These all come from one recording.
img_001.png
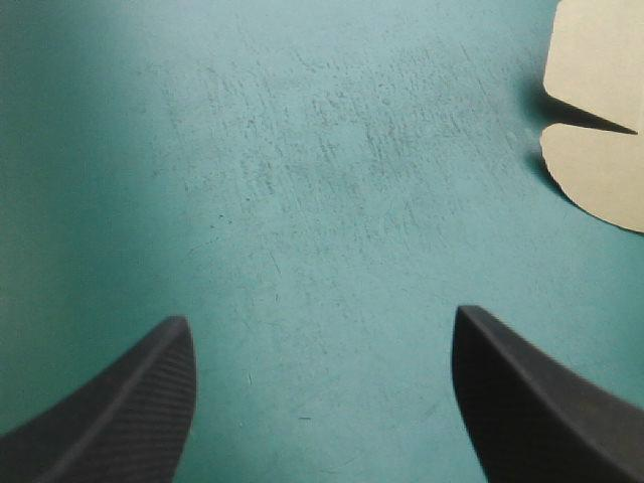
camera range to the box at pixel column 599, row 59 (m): 0.490
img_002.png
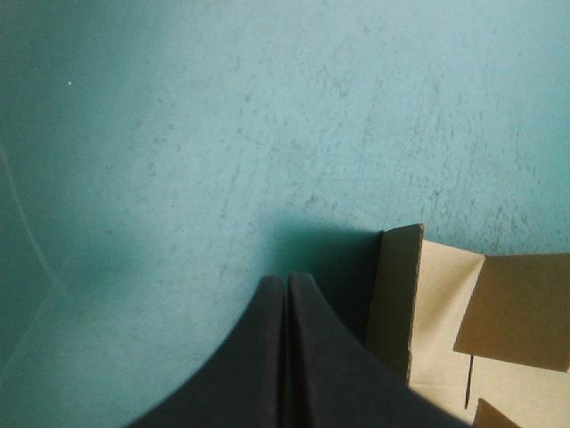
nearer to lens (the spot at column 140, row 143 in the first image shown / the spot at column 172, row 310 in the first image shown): spot at column 172, row 310 in the first image shown
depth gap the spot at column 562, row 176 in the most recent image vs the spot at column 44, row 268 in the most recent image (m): 0.191
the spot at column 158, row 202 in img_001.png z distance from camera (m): 0.459
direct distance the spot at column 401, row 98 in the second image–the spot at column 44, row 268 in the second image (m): 0.259
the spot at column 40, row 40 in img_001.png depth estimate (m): 0.542
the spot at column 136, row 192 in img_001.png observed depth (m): 0.463
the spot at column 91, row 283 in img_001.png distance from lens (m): 0.418
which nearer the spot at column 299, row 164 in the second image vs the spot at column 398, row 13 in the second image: spot at column 299, row 164 in the second image
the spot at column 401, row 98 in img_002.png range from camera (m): 0.331
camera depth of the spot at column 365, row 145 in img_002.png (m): 0.314
